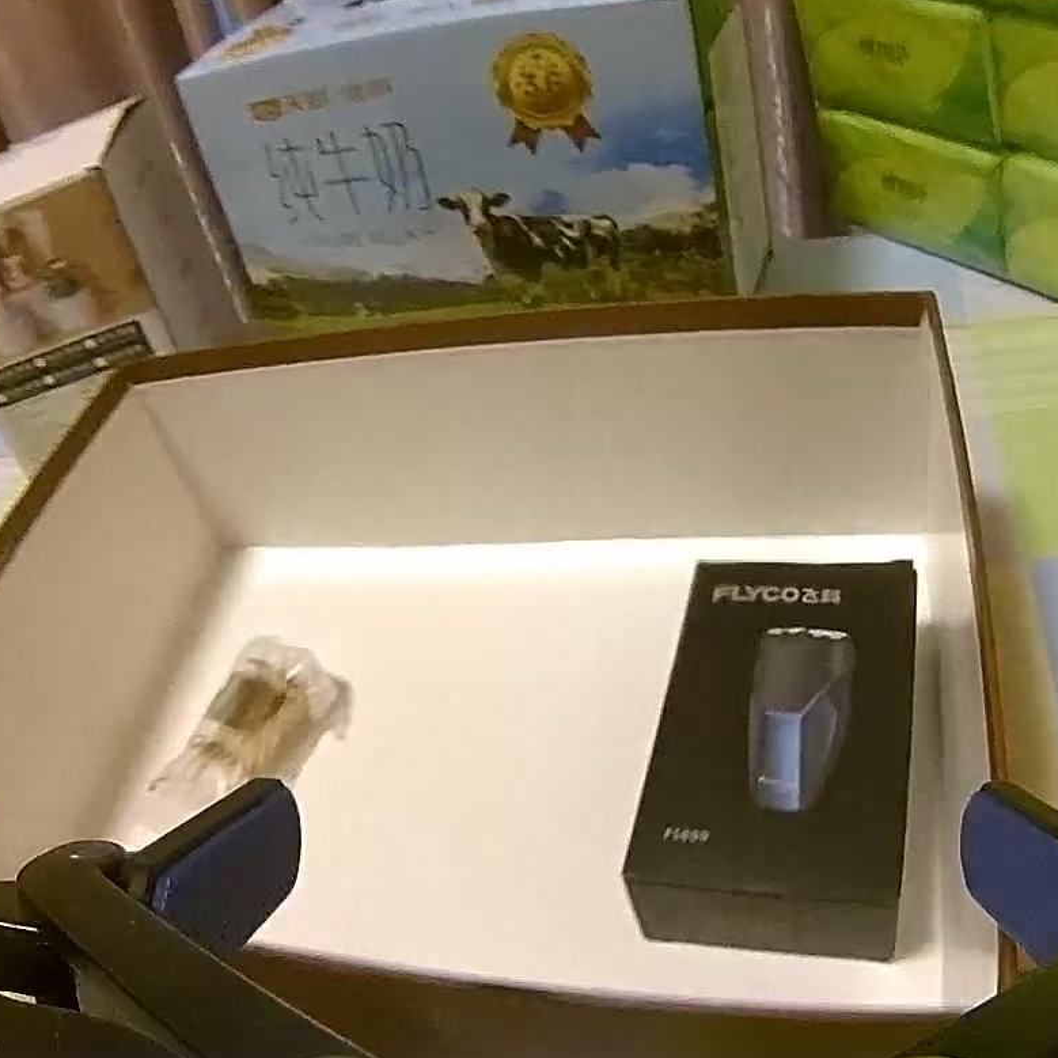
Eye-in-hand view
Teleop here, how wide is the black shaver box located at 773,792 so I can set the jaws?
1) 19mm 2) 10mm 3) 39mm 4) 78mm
4
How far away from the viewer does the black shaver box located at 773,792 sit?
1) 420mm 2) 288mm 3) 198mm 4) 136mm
2
